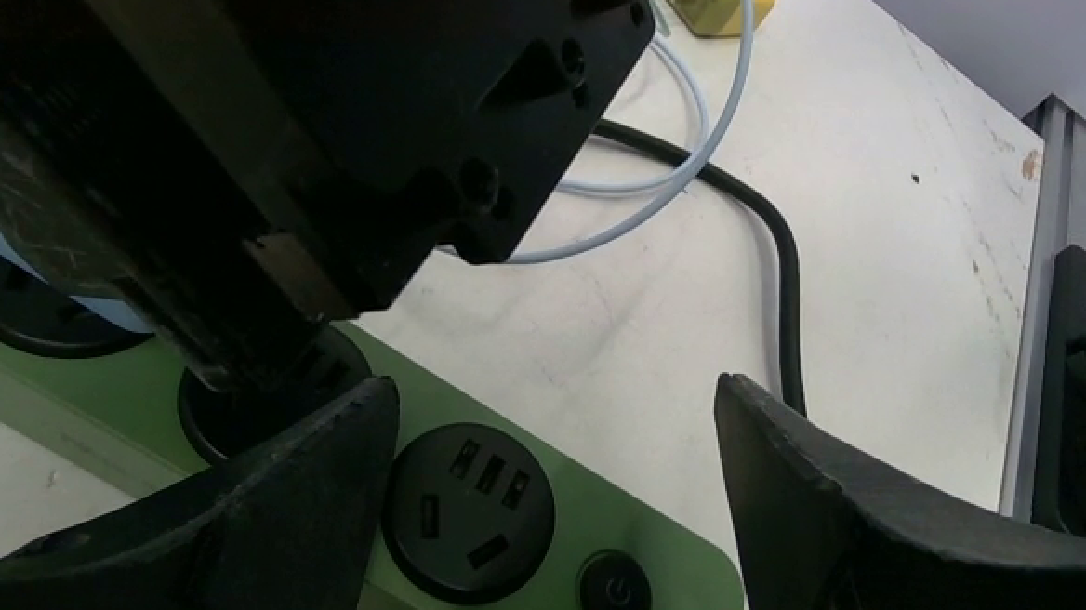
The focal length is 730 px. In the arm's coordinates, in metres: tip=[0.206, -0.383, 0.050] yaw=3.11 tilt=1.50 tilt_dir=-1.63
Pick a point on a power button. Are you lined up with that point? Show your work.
Power button: at (614, 586)
Spot straight below the gripper: (522, 431)
Gap right in the picture ≈ 0.022 m
Gap up in the picture ≈ -0.030 m
Picture right, in the arm's axes = (cos(yaw), sin(yaw)) = (cos(3.11), sin(3.11)) = (-1.000, 0.032)
Picture up, in the arm's axes = (-sin(yaw), cos(yaw)) = (-0.032, -1.000)
Move = gap right × picture right + gap up × picture up = 0.022 × (-1.000, 0.032) + (-0.030) × (-0.032, -1.000) = (-0.021, 0.031) m
Goal = tip + move = (0.206, -0.383) + (-0.021, 0.031) = (0.185, -0.352) m
Length of the move = √((-0.021)² + 0.031²) = 0.037 m
Lined up (within 0.02 m)? 0.037 ≥ 0.02, so no
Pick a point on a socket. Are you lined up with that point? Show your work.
Socket: at (469, 499)
Spot straight below the gripper: (522, 431)
Gap right in the picture ≈ -0.011 m
Gap up in the picture ≈ -0.017 m
Picture right, in the arm's axes = (cos(yaw), sin(yaw)) = (cos(3.11), sin(3.11)) = (-1.000, 0.032)
Picture up, in the arm's axes = (-sin(yaw), cos(yaw)) = (-0.032, -1.000)
Move = gap right × picture right + gap up × picture up = -0.011 × (-1.000, 0.032) + (-0.017) × (-0.032, -1.000) = (0.012, 0.017) m
Goal = tip + move = (0.206, -0.383) + (0.012, 0.017) = (0.218, -0.366) m
Length of the move = √(0.012² + 0.017²) = 0.021 m
Lined up (within 0.02 m)? 0.021 ≥ 0.02, so no
